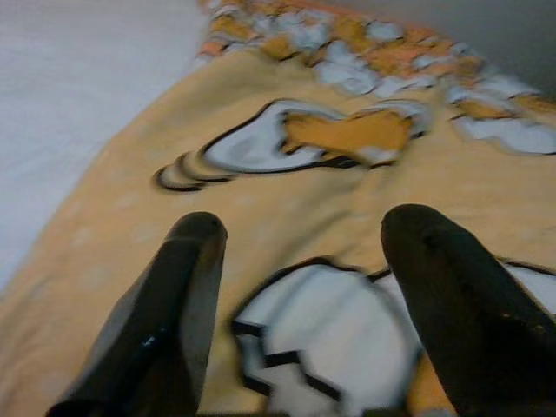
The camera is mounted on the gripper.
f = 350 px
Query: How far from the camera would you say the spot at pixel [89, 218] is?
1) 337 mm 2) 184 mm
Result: 2
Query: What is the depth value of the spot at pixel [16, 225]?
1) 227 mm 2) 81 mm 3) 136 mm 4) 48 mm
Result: 1
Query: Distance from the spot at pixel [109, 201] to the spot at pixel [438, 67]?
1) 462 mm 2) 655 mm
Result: 2
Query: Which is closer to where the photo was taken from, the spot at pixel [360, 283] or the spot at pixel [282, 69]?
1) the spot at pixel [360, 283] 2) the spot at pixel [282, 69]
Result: 1
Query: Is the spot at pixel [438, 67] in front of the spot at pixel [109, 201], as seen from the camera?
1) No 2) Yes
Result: 1
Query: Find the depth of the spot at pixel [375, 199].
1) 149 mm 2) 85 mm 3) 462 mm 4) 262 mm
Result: 4
